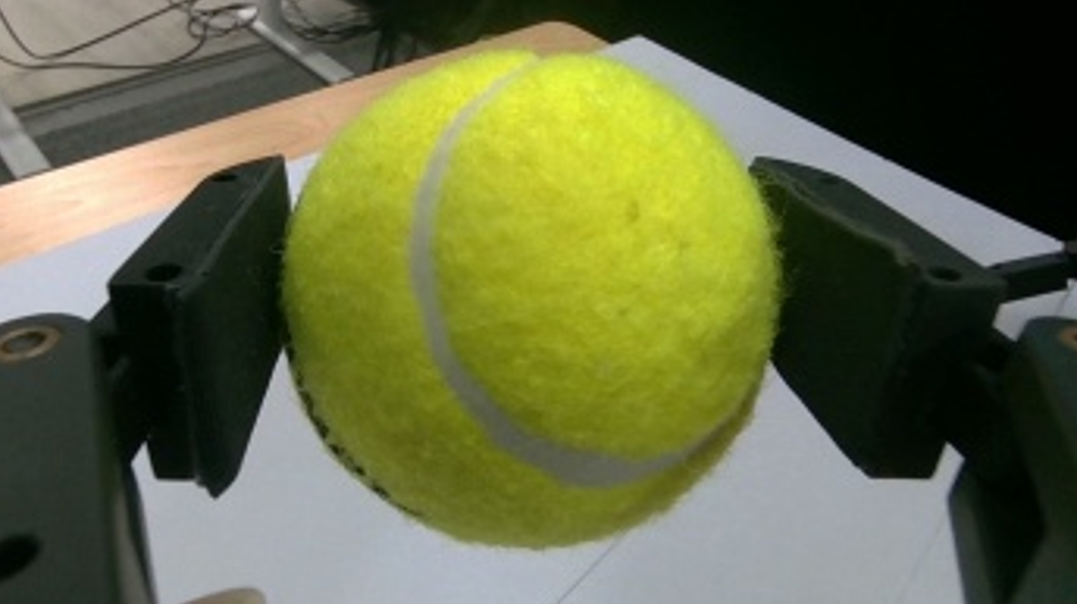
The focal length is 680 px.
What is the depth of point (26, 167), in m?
1.392
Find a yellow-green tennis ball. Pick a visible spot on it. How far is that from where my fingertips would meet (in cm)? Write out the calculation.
Where the fingertips would meet: pixel (502, 233), depth ≈ 10.8 cm
Yellow-green tennis ball: pixel (530, 255), depth ≈ 6.1 cm
Forward = object depth − fingertip depth = 6.1 − 10.8 = -4.7 cm
Right of the fingertips ≈ 0.0 cm
Down from the fingertips ≈ 0.4 cm
Total distance = √(forward² + right² + down²) = √((-4.7)² + 0.0² + 0.4²) = 4.7 cm
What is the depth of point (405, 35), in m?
2.086
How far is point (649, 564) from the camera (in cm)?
27.1
